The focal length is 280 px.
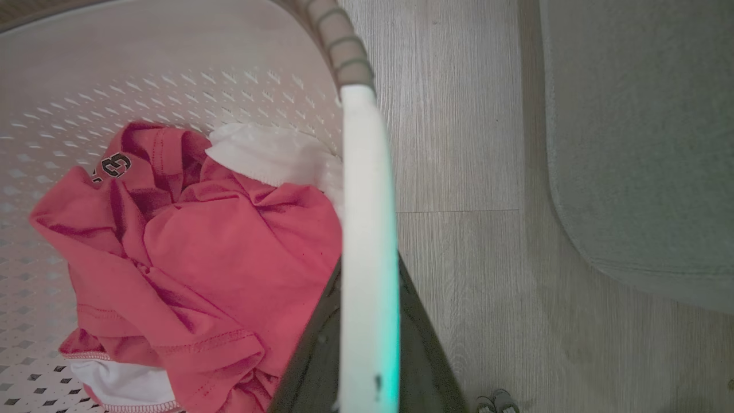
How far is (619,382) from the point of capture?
325 millimetres

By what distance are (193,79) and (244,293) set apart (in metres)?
0.133

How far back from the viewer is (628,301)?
0.334m

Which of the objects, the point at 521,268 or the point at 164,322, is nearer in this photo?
the point at 164,322

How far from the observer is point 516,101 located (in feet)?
1.243

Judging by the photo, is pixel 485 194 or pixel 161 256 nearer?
pixel 161 256

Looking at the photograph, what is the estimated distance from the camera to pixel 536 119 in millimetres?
371

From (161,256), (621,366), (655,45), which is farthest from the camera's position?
(621,366)

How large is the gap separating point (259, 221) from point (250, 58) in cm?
9.4

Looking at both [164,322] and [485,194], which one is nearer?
[164,322]

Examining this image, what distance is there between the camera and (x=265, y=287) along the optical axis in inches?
6.84

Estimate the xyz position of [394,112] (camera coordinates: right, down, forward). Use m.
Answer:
(0.041, -0.131, 0.409)

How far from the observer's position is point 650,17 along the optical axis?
0.130 meters

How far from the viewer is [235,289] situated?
0.573 feet

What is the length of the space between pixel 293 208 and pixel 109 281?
113 millimetres

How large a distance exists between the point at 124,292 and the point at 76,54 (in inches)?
5.20

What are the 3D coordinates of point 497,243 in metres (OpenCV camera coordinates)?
(0.169, 0.052, 0.364)

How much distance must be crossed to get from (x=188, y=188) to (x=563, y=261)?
0.411m

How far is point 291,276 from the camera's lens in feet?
0.568

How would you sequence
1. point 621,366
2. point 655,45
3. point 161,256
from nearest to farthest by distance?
point 655,45
point 161,256
point 621,366

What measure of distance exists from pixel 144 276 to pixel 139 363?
0.063m

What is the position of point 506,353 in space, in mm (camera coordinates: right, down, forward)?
(174, 186, 347)

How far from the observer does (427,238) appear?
378 mm
